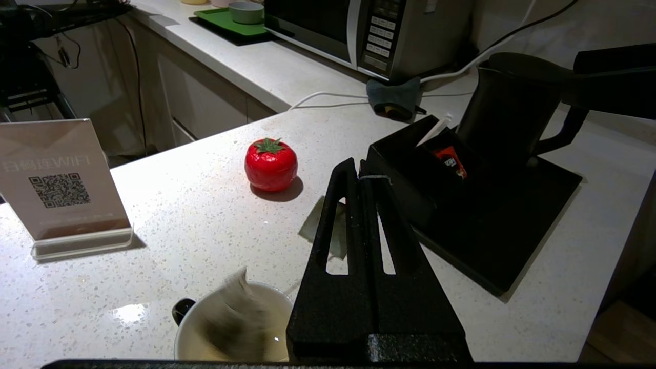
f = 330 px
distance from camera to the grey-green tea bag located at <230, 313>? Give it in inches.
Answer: Maybe 10.8 in.
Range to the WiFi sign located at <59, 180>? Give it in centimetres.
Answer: 34.6 cm or so.
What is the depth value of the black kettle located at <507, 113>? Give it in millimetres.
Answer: 511 mm, roughly.
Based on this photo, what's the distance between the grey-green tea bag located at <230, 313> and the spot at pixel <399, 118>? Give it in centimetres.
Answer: Best guess: 56.7 cm.
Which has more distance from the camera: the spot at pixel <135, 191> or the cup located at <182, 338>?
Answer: The spot at pixel <135, 191> sits farther back.
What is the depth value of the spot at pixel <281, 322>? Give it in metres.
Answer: That's 0.273 m.
